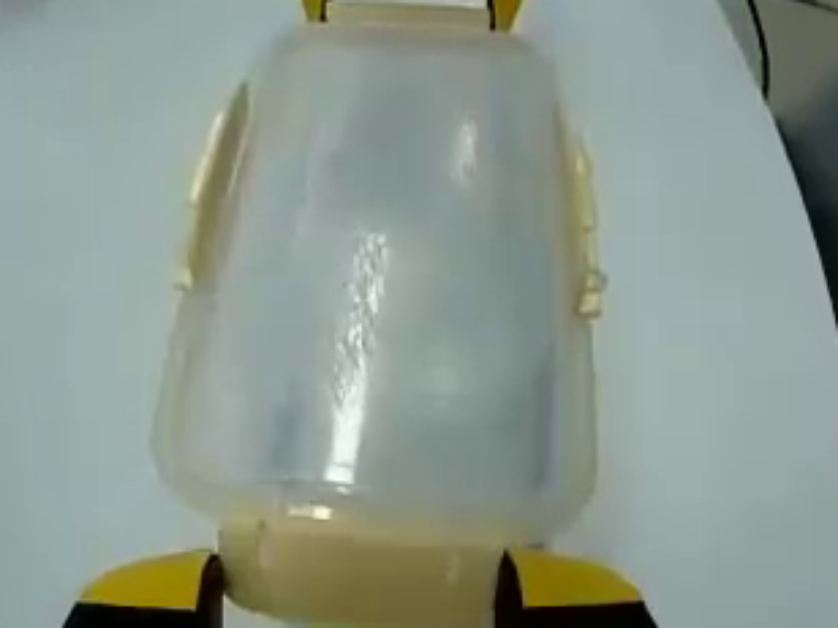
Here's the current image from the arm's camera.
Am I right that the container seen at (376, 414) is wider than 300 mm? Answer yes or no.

no

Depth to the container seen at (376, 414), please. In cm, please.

16.2 cm

